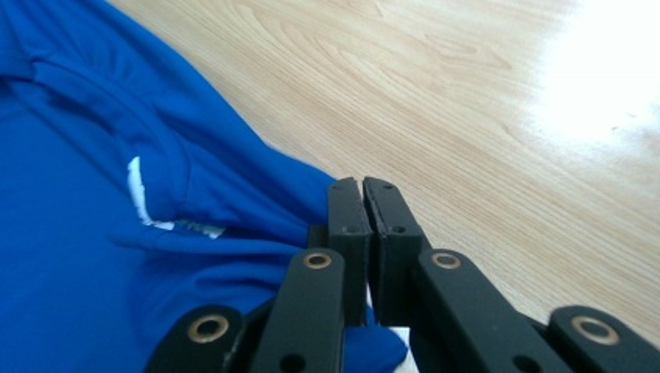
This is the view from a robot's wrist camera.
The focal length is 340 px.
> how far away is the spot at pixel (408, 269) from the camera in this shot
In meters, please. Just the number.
0.076
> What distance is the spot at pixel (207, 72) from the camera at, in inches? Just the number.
8.8
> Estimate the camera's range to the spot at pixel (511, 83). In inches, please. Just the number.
8.2
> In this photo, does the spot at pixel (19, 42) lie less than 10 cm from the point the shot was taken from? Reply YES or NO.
NO
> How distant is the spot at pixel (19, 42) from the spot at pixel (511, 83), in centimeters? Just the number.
32.0
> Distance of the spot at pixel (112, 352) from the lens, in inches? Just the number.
4.9
